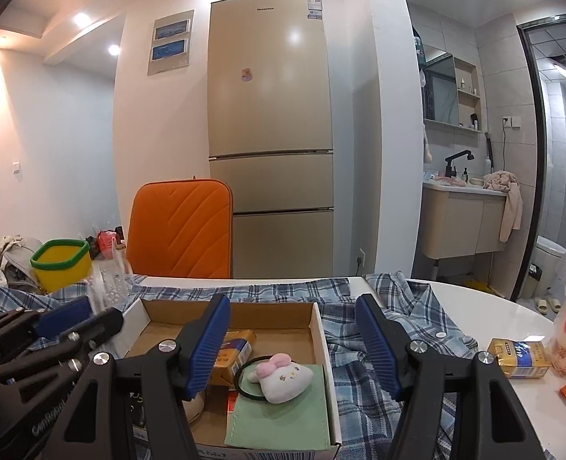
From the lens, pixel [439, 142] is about 1.42 meters away.
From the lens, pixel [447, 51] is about 1.19 meters away.
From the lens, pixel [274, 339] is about 0.28 meters away.
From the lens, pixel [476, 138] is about 1.38 meters away.
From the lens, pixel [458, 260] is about 1.64 meters away.
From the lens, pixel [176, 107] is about 1.35 meters away.
